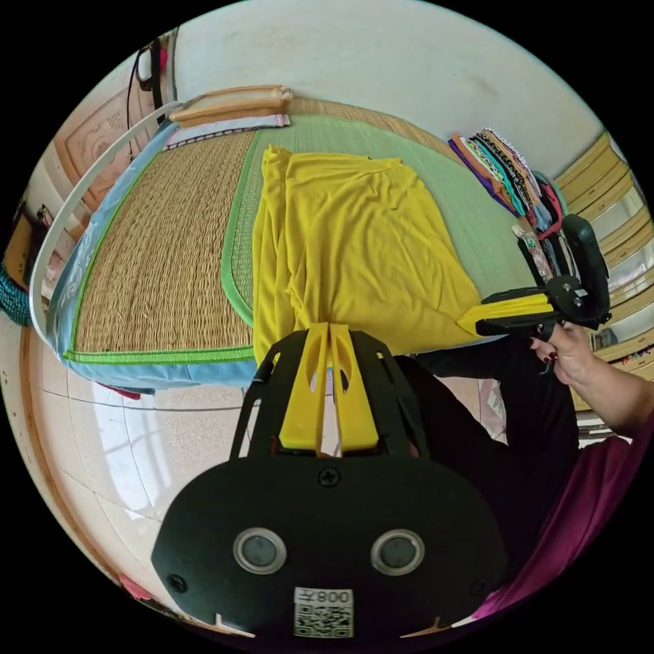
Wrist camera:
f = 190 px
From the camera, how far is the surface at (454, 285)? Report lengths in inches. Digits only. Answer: 13.9
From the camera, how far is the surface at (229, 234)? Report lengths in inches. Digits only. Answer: 11.8
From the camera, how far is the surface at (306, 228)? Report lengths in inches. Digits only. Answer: 12.2
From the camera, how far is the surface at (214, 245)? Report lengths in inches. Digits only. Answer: 11.5
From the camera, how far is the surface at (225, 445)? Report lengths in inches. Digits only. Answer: 32.6
